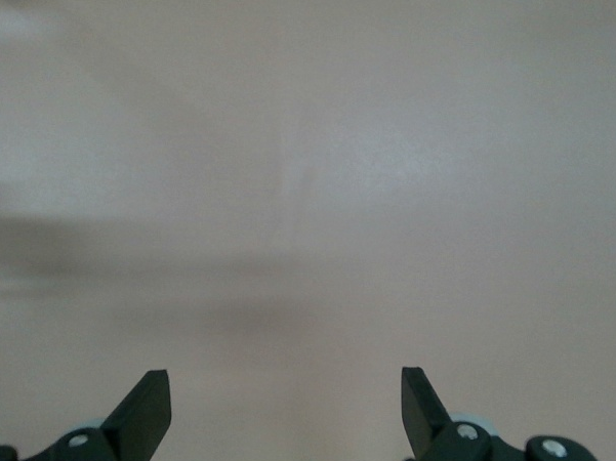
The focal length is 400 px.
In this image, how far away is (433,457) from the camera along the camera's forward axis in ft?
0.319

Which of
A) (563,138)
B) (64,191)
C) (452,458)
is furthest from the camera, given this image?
(64,191)

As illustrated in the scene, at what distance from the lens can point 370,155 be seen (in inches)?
25.83

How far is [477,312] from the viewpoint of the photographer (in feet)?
2.196

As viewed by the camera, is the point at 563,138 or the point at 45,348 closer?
the point at 563,138

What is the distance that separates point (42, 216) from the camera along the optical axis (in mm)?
697

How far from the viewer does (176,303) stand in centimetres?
69.8

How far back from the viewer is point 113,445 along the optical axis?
0.373ft

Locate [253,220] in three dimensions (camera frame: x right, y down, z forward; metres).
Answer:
(-0.092, -0.017, 0.677)

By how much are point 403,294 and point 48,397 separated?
673 mm

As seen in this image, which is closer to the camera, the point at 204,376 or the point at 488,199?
the point at 488,199

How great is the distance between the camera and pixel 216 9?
25.52 inches

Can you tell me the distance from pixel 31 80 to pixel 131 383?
0.558 metres

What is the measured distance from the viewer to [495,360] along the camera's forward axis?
67.5 cm

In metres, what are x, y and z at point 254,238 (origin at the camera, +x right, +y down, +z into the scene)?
(-0.091, 0.013, 0.680)

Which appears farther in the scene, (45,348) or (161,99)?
(45,348)

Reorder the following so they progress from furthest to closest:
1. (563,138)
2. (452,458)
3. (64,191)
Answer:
1. (64,191)
2. (563,138)
3. (452,458)

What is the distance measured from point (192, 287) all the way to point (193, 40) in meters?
0.416

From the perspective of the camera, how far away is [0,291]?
28.09 inches

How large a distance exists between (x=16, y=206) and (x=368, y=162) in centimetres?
61.9

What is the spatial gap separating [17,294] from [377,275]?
643 millimetres

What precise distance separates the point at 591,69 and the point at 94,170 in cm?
83.9

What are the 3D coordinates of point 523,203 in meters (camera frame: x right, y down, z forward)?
(0.356, -0.045, 0.649)
